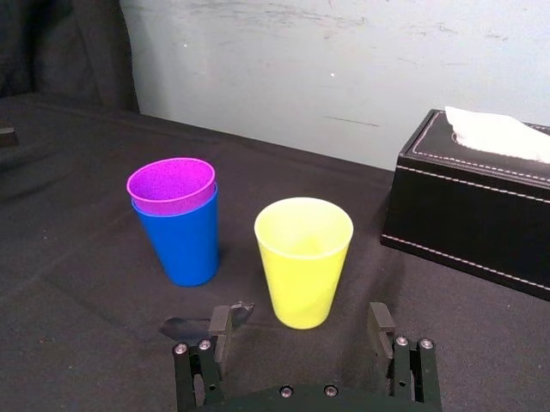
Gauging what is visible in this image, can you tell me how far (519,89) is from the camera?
0.528 meters

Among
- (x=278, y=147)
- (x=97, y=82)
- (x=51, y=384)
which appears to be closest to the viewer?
(x=51, y=384)

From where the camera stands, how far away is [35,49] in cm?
73.7

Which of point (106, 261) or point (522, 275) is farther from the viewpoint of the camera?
point (106, 261)

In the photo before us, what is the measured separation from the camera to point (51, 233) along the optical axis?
1.139ft

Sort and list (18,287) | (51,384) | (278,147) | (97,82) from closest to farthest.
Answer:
(51,384)
(18,287)
(278,147)
(97,82)

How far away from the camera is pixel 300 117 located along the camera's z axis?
765 millimetres

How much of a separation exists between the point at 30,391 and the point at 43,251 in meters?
0.151

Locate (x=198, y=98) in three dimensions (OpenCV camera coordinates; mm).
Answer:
(-212, -303, 901)

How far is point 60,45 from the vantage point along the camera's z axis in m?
0.767

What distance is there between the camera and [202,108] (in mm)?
912

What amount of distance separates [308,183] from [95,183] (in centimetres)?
27.1

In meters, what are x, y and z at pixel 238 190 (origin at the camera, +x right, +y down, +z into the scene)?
(-0.048, -0.025, 0.408)

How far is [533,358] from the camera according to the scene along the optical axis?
0.227 m

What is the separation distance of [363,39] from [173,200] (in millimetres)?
544

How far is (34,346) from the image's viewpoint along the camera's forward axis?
241 millimetres

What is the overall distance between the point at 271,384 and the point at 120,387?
98 millimetres

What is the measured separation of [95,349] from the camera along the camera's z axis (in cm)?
23.8

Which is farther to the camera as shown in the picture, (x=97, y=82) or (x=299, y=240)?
(x=97, y=82)

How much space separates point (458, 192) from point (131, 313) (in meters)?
0.271

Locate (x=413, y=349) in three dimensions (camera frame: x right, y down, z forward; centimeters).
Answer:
(6.0, 6.2, 15.0)

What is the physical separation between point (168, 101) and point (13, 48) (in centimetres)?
35.9

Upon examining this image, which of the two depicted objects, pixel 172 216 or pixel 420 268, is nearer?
pixel 172 216
